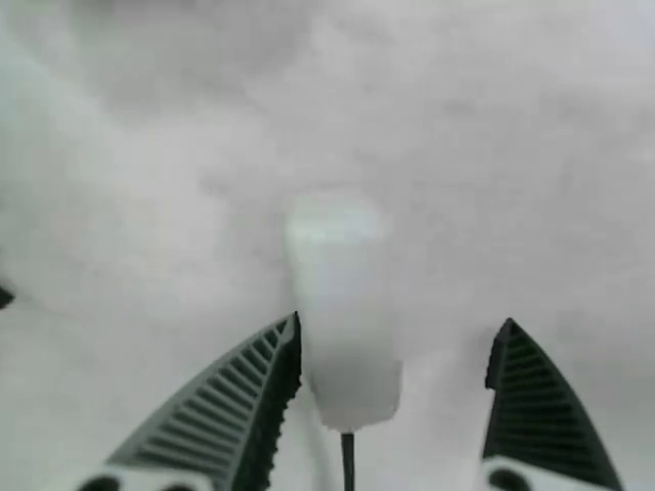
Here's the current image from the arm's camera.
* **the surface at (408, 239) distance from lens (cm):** 12.0
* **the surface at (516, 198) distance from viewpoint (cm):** 11.5
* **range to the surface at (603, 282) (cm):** 12.3
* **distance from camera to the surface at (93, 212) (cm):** 12.0
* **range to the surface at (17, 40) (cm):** 10.7
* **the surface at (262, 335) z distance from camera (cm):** 11.2
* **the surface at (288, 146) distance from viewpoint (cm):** 11.2
